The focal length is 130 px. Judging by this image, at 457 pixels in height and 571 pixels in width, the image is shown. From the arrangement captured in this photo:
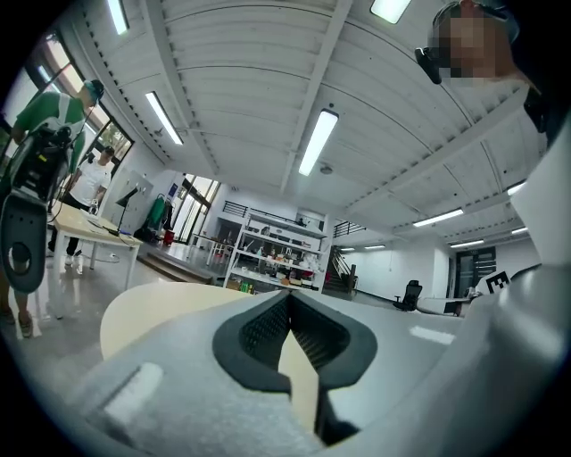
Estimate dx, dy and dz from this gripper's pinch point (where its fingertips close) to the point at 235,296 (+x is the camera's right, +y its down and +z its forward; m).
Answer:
(-0.353, 0.436, 0.705)

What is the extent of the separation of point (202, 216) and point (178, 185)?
4.420 feet

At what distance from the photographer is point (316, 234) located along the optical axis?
9.930ft

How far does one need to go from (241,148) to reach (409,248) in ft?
18.980

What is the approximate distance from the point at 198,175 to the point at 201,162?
1.145 feet

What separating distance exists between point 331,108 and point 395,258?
5198 mm

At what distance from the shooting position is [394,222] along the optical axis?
346.3cm

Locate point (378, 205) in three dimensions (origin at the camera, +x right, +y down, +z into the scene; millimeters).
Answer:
(2264, -467, 2941)

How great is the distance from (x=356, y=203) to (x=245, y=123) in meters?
2.910

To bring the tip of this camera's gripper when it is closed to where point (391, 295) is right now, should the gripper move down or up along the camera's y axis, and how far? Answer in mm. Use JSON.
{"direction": "down", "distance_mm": 2529}

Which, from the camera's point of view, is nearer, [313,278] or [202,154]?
[202,154]

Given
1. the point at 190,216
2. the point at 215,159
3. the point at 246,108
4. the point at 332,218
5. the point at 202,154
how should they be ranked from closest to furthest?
1. the point at 246,108
2. the point at 202,154
3. the point at 215,159
4. the point at 332,218
5. the point at 190,216

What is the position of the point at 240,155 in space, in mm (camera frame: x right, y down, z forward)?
(-973, -1439, 2549)

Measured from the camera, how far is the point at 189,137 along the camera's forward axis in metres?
2.116

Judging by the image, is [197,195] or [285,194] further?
[197,195]

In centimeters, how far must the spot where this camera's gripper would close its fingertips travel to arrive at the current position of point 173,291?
77.8

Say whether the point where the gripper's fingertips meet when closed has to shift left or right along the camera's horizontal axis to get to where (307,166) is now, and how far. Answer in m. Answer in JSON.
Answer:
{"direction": "right", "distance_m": 0.299}

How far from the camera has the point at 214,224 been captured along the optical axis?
4463 mm

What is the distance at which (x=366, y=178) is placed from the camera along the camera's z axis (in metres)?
2.254

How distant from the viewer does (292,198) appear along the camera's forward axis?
11.341ft

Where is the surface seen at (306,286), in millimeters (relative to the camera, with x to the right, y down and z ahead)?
(397, 1283, 2600)

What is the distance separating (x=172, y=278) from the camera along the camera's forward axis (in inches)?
82.38

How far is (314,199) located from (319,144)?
2.093 m

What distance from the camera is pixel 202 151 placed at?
7.704 feet

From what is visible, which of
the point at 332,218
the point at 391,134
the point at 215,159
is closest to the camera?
the point at 391,134

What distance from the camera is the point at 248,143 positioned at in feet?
7.111

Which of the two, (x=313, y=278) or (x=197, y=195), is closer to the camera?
(x=313, y=278)
